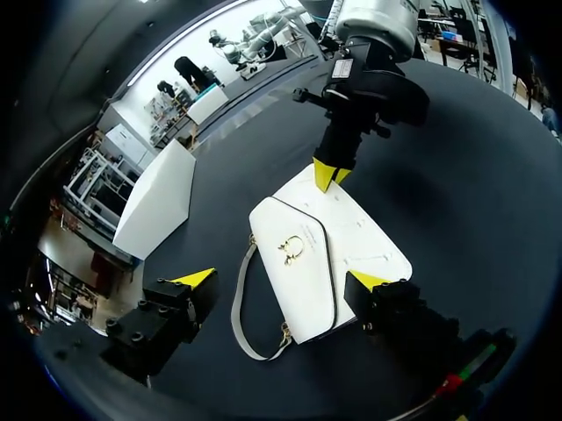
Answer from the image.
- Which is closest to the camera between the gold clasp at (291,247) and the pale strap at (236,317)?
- the gold clasp
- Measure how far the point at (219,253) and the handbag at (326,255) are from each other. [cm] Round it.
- 24 centimetres
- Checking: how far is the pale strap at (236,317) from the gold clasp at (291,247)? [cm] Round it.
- 15 centimetres
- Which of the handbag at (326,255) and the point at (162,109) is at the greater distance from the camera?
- the point at (162,109)
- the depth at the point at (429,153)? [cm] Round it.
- 23 centimetres
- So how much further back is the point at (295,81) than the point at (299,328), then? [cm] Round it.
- 58 centimetres
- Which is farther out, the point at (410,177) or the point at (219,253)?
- the point at (219,253)
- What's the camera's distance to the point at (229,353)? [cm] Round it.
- 22 centimetres
